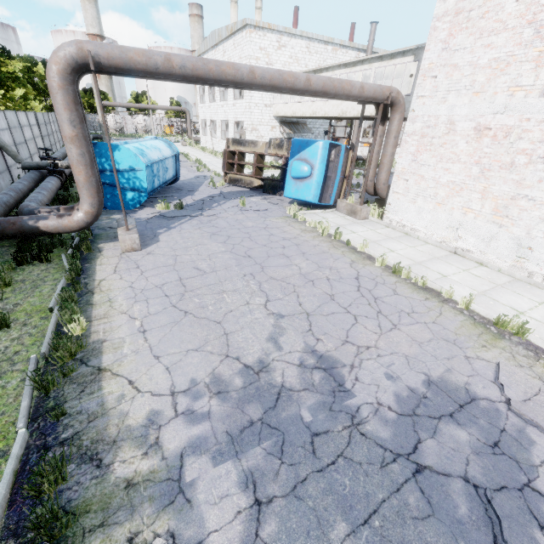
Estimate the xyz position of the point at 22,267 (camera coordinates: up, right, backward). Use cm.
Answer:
(13, -695, -758)

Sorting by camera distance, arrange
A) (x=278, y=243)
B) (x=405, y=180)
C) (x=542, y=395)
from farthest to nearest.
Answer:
1. (x=405, y=180)
2. (x=278, y=243)
3. (x=542, y=395)

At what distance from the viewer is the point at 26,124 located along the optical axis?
20.3 metres

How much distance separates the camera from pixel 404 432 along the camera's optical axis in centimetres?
396

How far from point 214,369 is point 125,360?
5.31 ft

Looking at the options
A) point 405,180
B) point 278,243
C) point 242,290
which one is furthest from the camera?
point 405,180

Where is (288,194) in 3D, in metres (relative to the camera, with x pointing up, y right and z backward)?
(3.92, 0.84, -13.72)

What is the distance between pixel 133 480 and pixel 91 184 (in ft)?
24.3

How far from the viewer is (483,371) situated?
16.5 feet

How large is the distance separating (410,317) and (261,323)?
351 cm

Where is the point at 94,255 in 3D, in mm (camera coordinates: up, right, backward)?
(513, -5487, -8422)

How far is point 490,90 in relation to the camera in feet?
27.2

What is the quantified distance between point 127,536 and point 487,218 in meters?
11.5

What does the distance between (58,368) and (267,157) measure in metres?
27.9

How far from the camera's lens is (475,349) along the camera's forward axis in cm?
555

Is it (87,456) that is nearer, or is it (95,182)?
(87,456)

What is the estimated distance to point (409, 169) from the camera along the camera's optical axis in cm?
1106

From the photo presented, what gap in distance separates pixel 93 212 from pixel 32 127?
21.8 metres

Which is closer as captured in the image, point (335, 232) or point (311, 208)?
point (335, 232)

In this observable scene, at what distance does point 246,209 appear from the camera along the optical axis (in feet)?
44.0

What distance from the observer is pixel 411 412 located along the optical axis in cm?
424

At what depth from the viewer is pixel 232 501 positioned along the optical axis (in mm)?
3145

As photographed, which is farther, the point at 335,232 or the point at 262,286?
the point at 335,232
